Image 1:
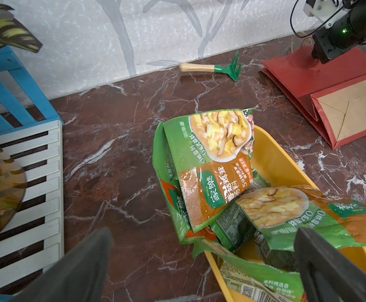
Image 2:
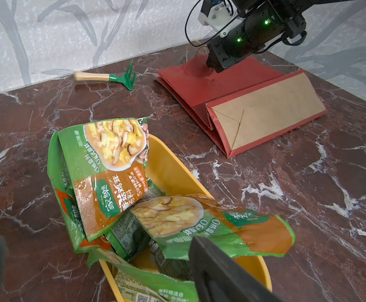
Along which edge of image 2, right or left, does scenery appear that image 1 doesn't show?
Right

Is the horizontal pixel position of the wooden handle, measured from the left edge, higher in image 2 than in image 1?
No

